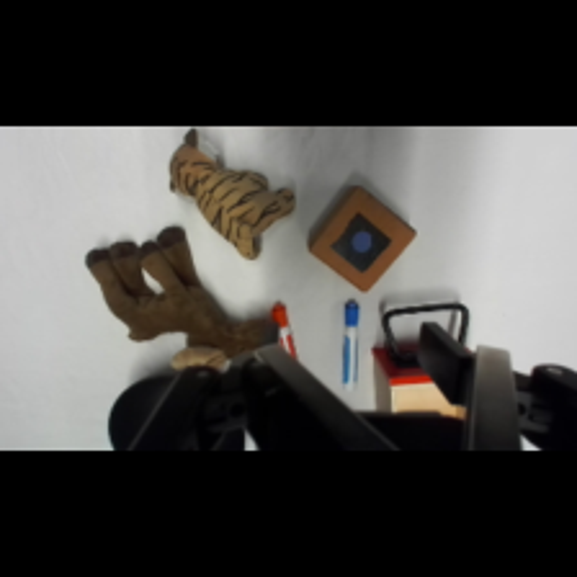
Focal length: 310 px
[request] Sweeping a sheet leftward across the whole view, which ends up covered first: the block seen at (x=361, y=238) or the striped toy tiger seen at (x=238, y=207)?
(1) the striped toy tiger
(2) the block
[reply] 2
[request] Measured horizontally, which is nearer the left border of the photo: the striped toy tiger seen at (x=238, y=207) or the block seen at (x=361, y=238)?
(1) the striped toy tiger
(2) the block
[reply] 1
